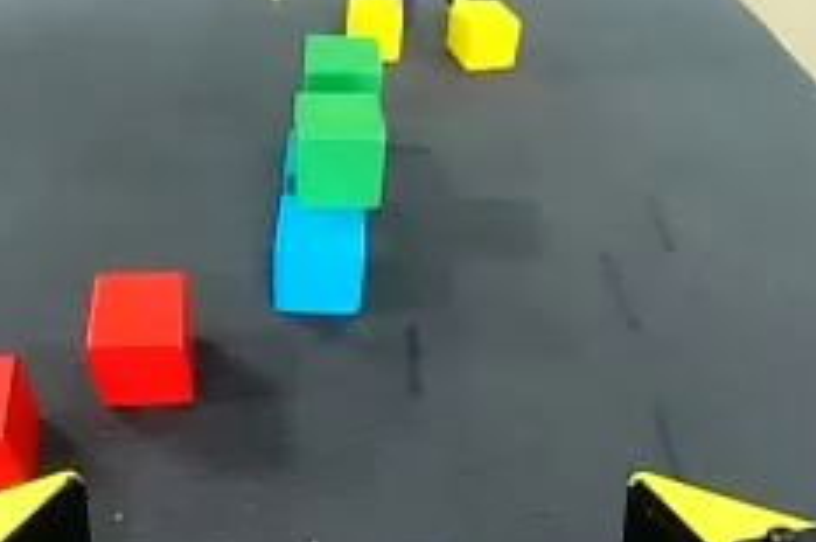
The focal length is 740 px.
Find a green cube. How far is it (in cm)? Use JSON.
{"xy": [341, 127], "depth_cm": 24.6}
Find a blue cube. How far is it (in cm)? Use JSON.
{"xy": [316, 243], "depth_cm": 24.5}
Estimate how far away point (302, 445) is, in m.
0.217
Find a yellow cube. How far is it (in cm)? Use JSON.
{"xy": [481, 26], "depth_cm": 39.6}
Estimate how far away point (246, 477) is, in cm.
20.7
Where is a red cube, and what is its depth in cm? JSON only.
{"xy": [138, 312], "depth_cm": 21.4}
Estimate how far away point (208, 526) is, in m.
0.193
